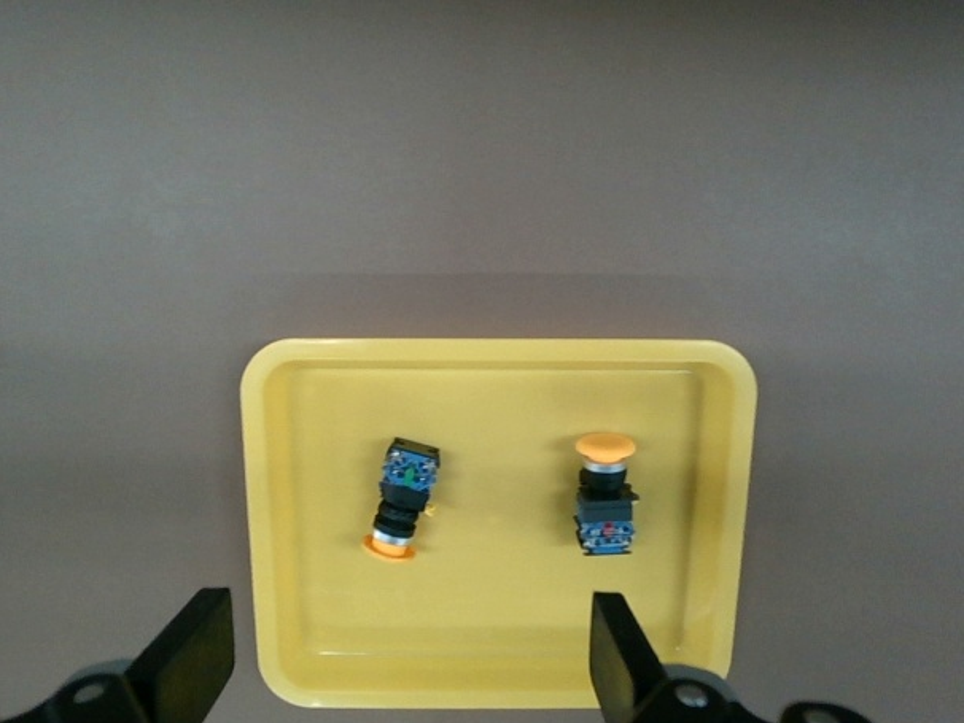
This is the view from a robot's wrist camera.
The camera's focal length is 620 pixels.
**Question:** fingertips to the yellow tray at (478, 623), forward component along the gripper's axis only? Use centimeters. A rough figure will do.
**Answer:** 27 centimetres.

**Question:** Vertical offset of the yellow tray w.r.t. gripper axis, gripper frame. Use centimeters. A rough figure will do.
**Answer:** Down: 15 centimetres.

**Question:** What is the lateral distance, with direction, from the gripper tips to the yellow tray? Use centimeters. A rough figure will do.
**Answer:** Right: 3 centimetres.

